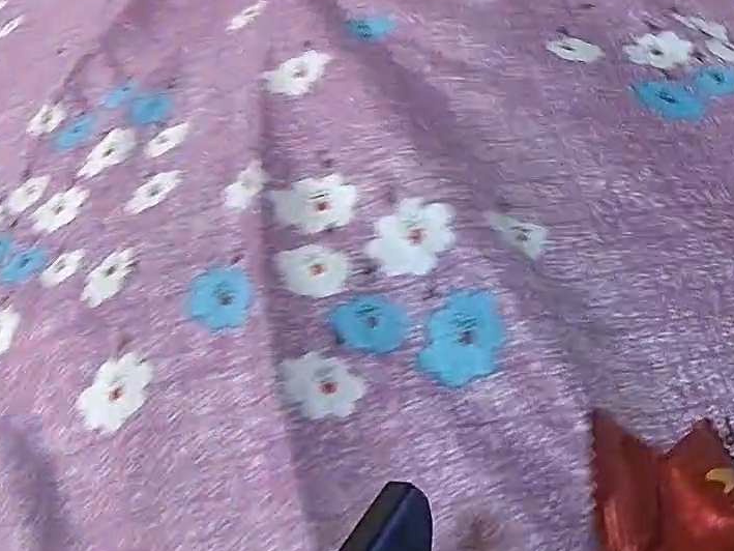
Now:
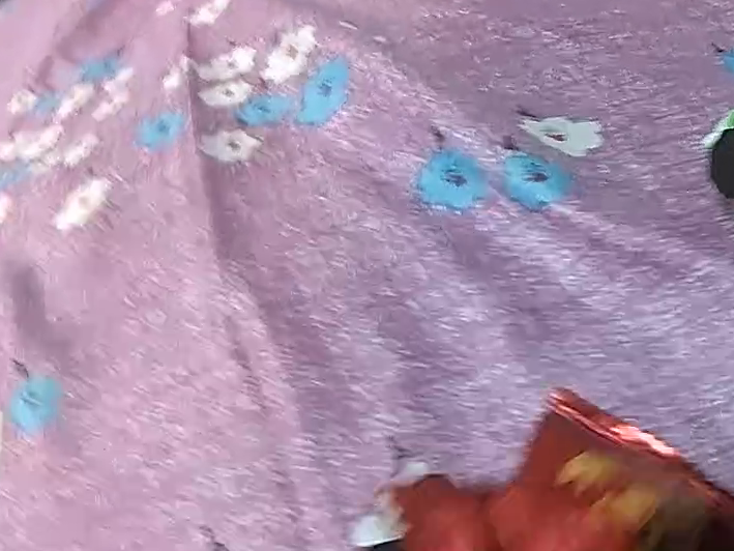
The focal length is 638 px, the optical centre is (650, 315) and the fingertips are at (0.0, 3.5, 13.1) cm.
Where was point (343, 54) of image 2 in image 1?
[492, 284]
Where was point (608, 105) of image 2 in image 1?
out of view
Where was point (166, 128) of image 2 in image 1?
[227, 299]
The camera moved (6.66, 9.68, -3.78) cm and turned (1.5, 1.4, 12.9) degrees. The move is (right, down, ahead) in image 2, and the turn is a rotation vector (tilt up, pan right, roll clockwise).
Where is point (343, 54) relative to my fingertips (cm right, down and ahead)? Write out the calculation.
Match in image 1: (492, 284)
Lens distortion: too large to triangulate
Depth by eye ≈ 20.4 cm
Right of the camera ≈ -11.5 cm
Down from the camera ≈ -9.7 cm
From the fingertips = (right, down, depth) - fingertips = (-11.5, -9.7, 20.4) - (0.0, 3.5, 13.1) = (-11.5, -13.2, 7.3) cm
Between the fingers? no
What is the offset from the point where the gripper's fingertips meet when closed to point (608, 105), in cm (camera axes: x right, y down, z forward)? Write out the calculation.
Match in image 1: out of view, so can't triangulate
Depth by eye ≈ 20.8 cm
Right of the camera ≈ -1.4 cm
Down from the camera ≈ -7.1 cm
From the fingertips = (right, down, depth) - fingertips = (-1.4, -7.1, 20.8) - (0.0, 3.5, 13.1) = (-1.4, -10.6, 7.7) cm
Between the fingers? no
